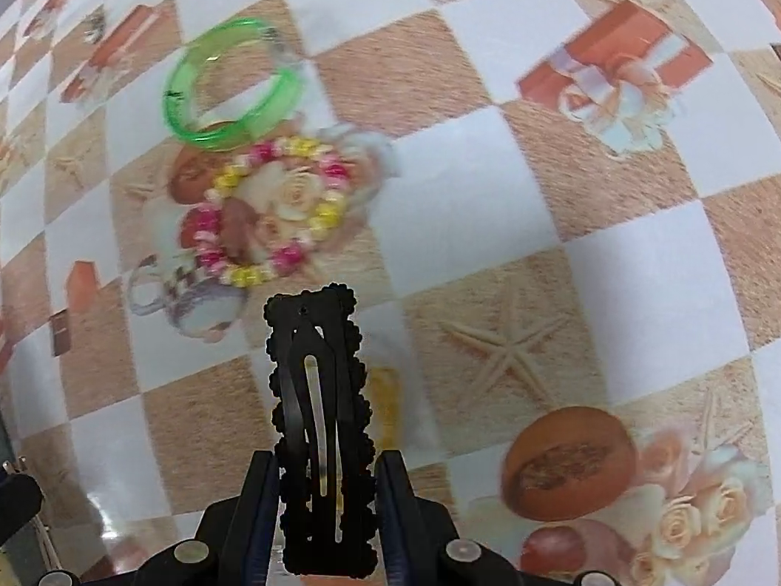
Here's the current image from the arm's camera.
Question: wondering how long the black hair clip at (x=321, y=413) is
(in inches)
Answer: 3.1 inches

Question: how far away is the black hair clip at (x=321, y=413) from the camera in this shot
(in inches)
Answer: 4.9 inches

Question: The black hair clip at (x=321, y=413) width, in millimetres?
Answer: 23 millimetres

